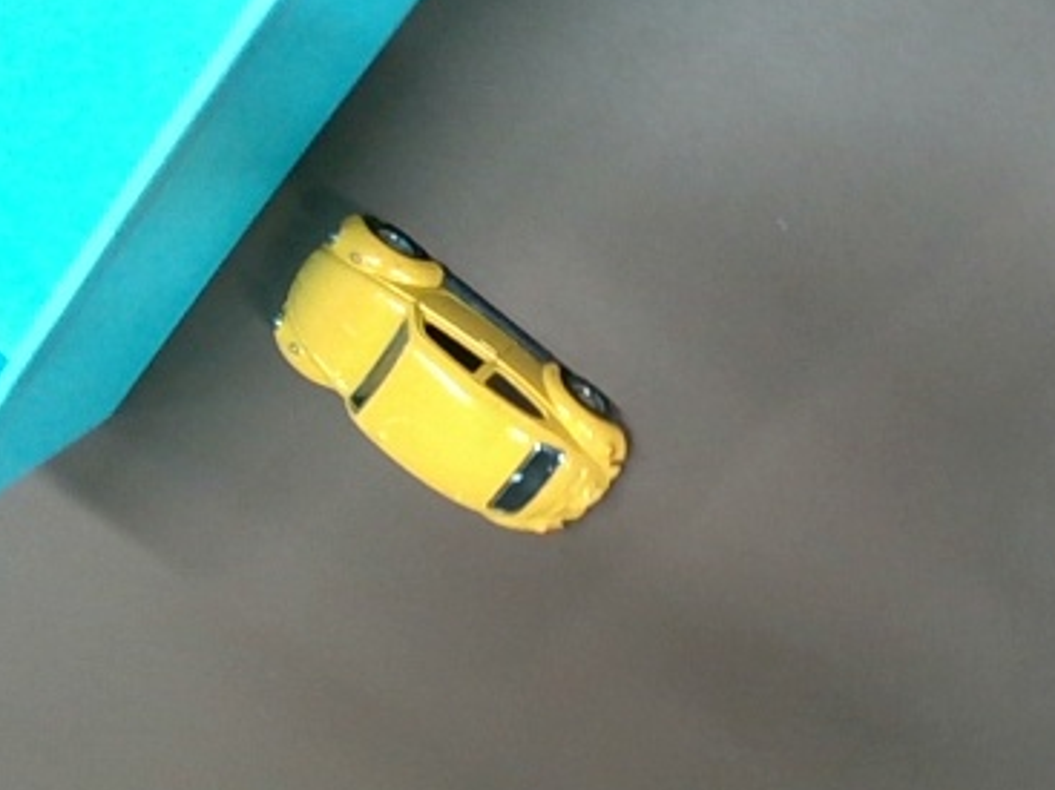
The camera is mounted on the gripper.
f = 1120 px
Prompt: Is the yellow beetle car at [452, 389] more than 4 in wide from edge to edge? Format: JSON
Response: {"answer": false}

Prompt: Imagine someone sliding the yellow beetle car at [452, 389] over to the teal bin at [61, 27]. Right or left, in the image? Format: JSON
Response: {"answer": "left"}

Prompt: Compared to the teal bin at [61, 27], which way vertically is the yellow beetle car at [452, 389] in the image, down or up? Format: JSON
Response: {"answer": "down"}

